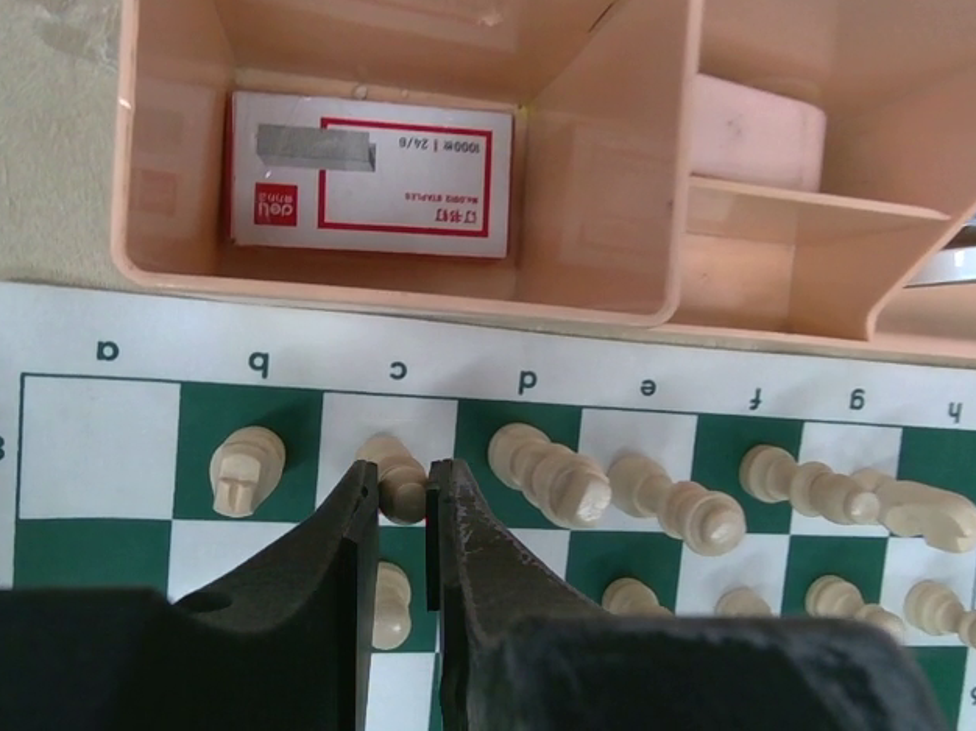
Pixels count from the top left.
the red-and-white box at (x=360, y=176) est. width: 3.6 cm
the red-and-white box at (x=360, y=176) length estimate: 6.8 cm
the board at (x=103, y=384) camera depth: 17.1 cm
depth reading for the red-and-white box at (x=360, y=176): 16.4 cm
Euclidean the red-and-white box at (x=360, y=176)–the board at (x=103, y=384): 8.5 cm
